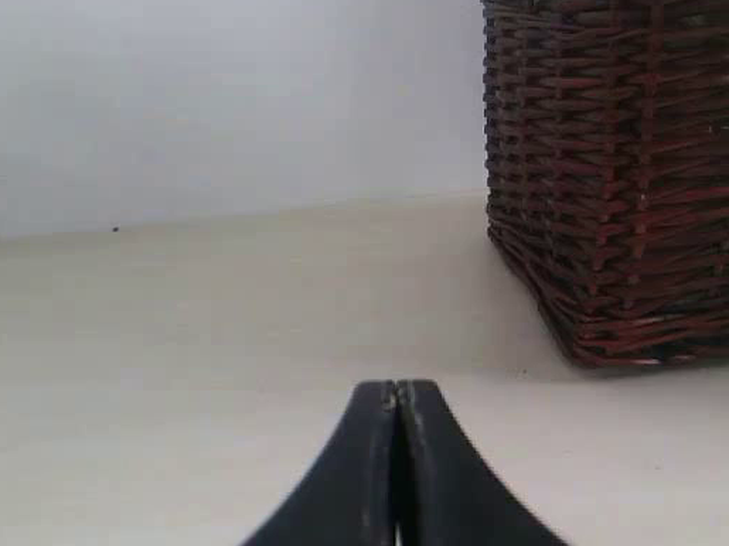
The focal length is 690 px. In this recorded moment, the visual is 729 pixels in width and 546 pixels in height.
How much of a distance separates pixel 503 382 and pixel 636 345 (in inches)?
3.20

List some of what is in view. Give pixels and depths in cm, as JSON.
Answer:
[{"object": "basket", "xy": [661, 150], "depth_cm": 35.3}]

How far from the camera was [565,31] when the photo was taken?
37.8 cm

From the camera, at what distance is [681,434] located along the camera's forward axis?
0.379 m

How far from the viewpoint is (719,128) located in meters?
0.338

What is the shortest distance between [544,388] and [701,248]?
12.2 cm

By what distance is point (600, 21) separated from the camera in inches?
13.75

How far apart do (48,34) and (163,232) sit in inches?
7.77

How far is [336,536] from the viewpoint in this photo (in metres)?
0.073

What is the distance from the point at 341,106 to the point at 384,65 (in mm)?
55

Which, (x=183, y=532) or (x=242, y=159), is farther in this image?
(x=242, y=159)

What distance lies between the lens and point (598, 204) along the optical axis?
0.386m

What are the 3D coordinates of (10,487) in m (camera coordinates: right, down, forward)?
(-0.194, 0.118, 0.400)

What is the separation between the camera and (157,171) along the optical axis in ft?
2.217

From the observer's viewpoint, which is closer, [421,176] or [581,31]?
[581,31]

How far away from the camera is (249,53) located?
62.4 centimetres

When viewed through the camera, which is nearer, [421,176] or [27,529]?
[27,529]

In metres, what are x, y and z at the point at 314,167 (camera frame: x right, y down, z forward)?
(-0.048, -0.103, 0.679)
